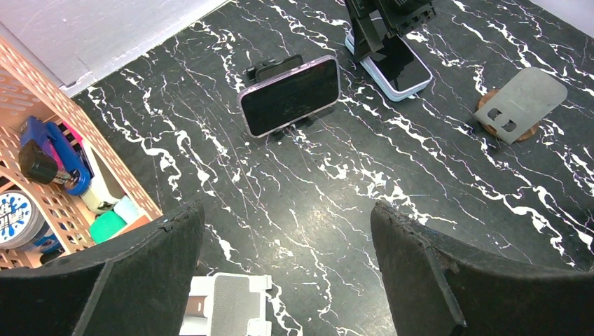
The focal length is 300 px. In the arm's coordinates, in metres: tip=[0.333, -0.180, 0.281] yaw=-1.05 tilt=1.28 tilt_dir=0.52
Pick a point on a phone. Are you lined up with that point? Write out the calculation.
Phone: pixel (293, 94)
Where the gripper would land, going straight down: (284, 265)
Error right in the image ≈ 0.011 m
Error up in the image ≈ 0.220 m
Image right, in the arm's axes = (cos(yaw), sin(yaw)) = (cos(-1.05), sin(-1.05)) = (0.498, -0.867)
Image up, in the arm's axes = (-sin(yaw), cos(yaw)) = (0.867, 0.498)
Move = error right * image right + error up * image up = 0.011 * (0.498, -0.867) + 0.220 * (0.867, 0.498) = (0.196, 0.100) m
New position = tip + move = (0.333, -0.180) + (0.196, 0.100) = (0.529, -0.080) m
Distance to move = sqrt(0.196^2 + 0.100^2) = 0.220 m
Lined up (within 0.02 m)? 0.220 >= 0.02, so no
